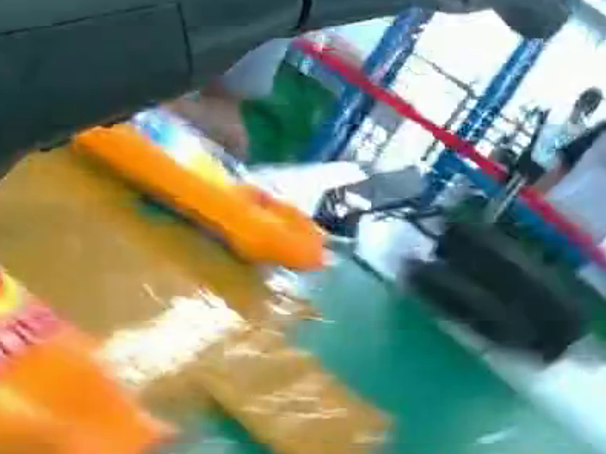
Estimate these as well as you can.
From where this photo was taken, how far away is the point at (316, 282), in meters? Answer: 0.724 meters
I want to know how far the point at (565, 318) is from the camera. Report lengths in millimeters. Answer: 959 millimeters
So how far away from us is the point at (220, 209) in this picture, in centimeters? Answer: 65.5 centimeters
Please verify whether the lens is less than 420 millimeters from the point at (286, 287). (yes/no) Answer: no
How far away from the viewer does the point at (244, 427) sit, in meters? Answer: 0.436 meters
